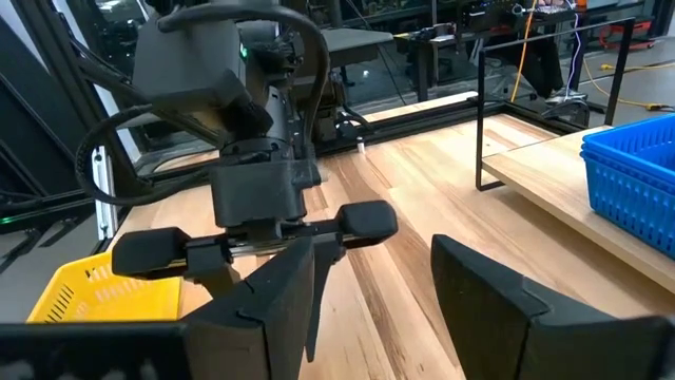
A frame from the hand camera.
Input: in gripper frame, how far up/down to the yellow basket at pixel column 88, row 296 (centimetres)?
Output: 18.0 down
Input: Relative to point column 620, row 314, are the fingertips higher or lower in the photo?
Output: higher
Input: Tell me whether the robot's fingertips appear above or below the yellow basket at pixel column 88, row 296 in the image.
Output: above
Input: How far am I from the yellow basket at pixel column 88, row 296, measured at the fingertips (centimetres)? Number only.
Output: 39.9
